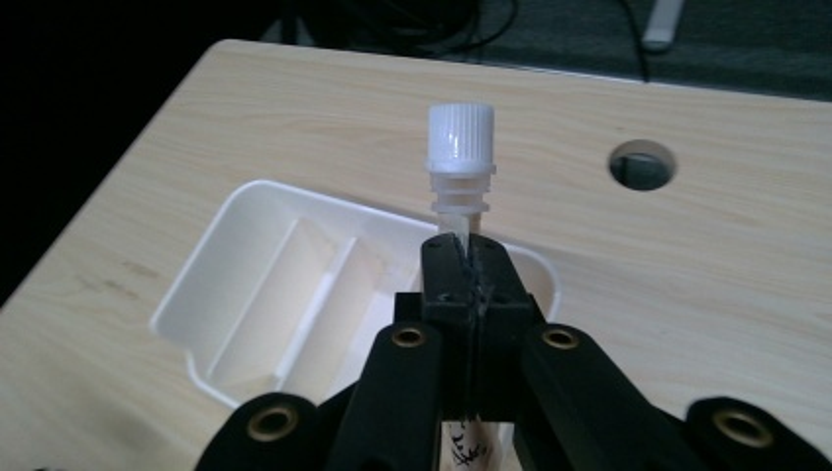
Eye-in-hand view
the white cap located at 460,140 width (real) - 16 mm.
